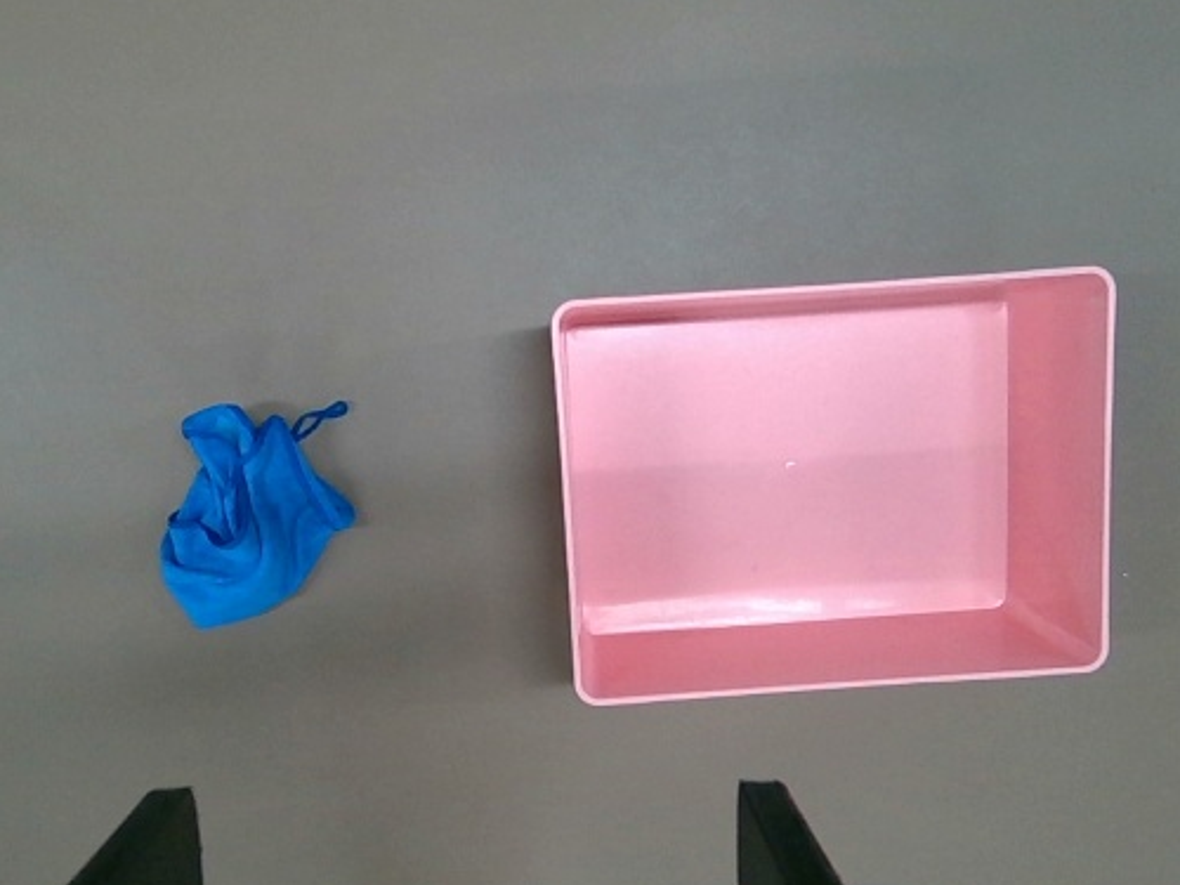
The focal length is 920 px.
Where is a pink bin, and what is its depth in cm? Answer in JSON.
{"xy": [584, 489], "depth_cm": 62.1}
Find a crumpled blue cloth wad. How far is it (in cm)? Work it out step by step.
Pixel: (253, 520)
Edge pixels: (256, 422), (259, 613)
Apparent size = sqrt((259 - 256)**2 + (613 - 422)**2) = 191 px
Physical size ~ 12.9 cm
Distance from the camera = focal length * physical size / apparent size = 920 * 12.9 / 191 = 62.1 cm
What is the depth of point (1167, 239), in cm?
59.3
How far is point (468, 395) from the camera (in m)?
0.614
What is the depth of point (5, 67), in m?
0.588
